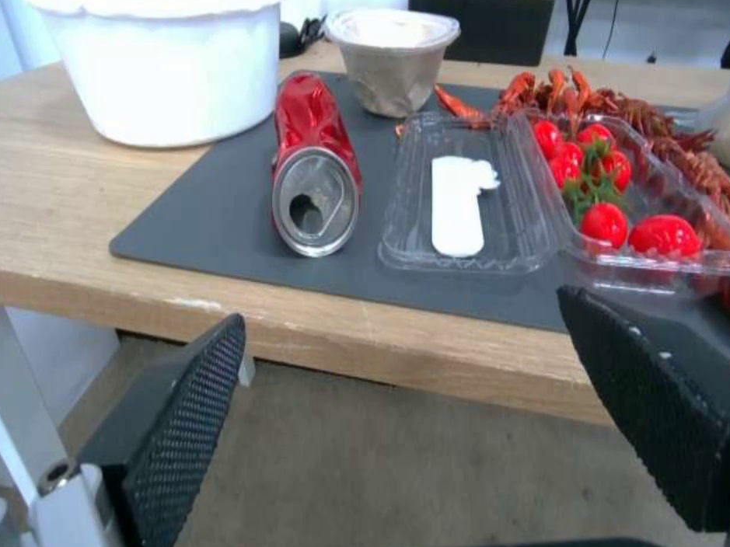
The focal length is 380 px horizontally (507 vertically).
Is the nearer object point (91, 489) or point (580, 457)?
point (91, 489)

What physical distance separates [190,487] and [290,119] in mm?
253

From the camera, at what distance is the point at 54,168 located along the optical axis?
334mm

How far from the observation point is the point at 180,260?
24.3cm

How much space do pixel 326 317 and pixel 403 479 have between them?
852mm

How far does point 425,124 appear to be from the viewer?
380 millimetres

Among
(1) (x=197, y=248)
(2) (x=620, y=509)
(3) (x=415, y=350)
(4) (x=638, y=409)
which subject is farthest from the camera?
(2) (x=620, y=509)

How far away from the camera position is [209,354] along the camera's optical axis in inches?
3.78

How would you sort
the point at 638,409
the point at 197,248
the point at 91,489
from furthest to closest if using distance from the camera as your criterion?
the point at 197,248
the point at 638,409
the point at 91,489

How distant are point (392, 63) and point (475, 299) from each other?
22.1 cm

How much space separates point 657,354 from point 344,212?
181mm

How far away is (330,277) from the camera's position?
0.765ft

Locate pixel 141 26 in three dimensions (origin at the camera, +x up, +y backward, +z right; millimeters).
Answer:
(145, -296, -176)

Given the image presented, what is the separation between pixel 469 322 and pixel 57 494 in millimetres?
184

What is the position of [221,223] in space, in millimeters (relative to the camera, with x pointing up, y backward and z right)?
(27, -274, -105)

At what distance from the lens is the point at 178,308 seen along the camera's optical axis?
0.720 feet

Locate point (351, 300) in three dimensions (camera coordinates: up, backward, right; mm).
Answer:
(-12, -222, -8)

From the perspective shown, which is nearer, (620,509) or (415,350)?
(415,350)

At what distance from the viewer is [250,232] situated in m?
0.265

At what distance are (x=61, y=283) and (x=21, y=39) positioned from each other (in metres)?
0.961

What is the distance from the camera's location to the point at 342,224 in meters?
0.242

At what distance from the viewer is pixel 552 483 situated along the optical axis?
0.972m

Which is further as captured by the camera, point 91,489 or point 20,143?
point 20,143
